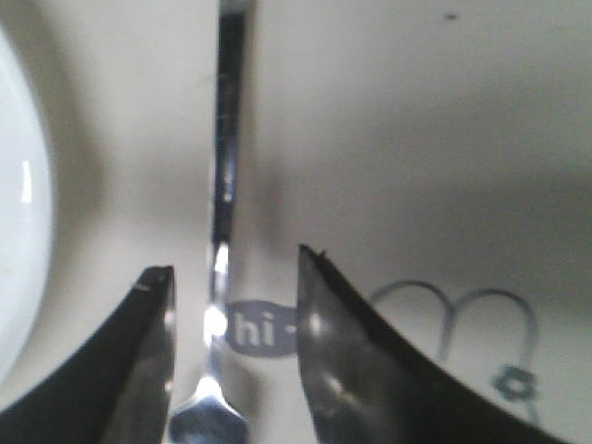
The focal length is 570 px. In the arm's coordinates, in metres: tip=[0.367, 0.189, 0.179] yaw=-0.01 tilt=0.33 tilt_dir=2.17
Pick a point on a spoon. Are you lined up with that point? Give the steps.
Spoon: pixel (204, 419)
Going straight down, the gripper lands at: (274, 242)
Gap right in the picture ≈ -0.021 m
Gap up in the picture ≈ -0.049 m
Picture right, in the arm's axes = (cos(yaw), sin(yaw)) = (cos(-0.01), sin(-0.01)) = (1.000, -0.010)
Picture up, in the arm's axes = (-sin(yaw), cos(yaw)) = (0.010, 1.000)
Move = gap right * picture right + gap up * picture up = -0.021 * (1.000, -0.010) + (-0.049) * (0.010, 1.000) = (-0.021, -0.049) m
Goal = tip + move = (0.367, 0.189) + (-0.021, -0.049) = (0.346, 0.140) m
Distance to move = sqrt((-0.021)^2 + (-0.049)^2) = 0.053 m
Lined up (within 0.02 m)? 0.053 >= 0.02, so no
